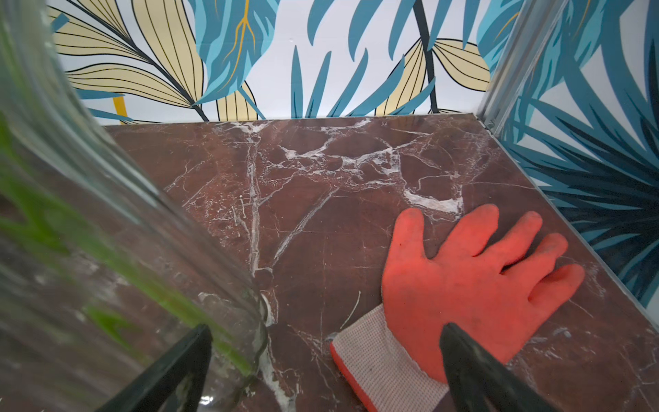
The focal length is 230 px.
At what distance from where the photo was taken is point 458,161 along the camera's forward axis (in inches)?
12.55

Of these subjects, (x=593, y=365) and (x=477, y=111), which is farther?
(x=477, y=111)

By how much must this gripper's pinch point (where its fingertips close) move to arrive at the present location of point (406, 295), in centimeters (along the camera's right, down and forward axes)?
(6.8, 2.1, 9.7)

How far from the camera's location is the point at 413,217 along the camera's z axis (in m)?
0.245

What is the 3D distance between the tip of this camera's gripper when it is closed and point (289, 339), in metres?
0.104

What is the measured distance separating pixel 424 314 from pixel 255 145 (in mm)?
305

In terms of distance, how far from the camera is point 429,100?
424mm

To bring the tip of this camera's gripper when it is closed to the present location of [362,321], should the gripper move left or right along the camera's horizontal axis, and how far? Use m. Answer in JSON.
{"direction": "right", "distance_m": 0.030}

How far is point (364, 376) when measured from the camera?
0.156 metres

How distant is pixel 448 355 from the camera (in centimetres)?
9.0

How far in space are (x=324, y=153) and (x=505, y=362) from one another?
279mm

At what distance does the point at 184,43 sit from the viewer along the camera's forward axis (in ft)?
1.204

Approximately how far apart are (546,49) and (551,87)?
0.176 feet

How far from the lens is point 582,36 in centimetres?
28.6

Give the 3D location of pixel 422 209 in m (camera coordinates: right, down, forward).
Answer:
(0.112, 0.007, 0.264)

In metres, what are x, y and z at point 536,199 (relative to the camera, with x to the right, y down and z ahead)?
(0.247, -0.004, 0.269)

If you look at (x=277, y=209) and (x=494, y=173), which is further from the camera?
(x=494, y=173)

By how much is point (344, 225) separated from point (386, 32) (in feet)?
0.977

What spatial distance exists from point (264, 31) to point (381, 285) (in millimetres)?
379

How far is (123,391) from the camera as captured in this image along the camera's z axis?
0.063 m

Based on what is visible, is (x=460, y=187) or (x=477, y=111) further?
(x=477, y=111)

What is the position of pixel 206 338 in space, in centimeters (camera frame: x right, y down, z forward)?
(-4.7, 5.1, 9.3)

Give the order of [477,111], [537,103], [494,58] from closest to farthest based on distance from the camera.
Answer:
1. [537,103]
2. [494,58]
3. [477,111]

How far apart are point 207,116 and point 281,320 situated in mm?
403

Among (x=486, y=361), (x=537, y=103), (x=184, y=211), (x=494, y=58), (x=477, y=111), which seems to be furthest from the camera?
(x=477, y=111)

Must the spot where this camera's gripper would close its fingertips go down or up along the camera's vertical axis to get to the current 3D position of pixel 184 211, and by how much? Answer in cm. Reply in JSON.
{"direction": "up", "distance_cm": 4.1}

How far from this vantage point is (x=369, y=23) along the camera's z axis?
1.151 feet
